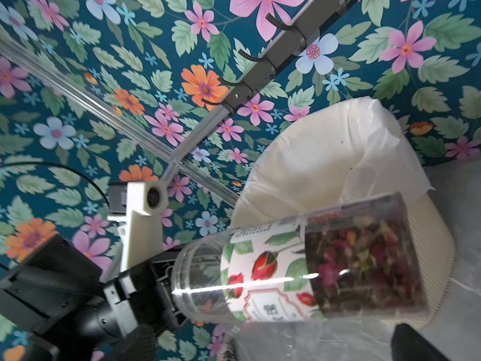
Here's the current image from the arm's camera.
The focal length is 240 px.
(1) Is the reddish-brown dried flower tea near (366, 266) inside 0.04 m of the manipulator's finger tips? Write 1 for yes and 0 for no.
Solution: 0
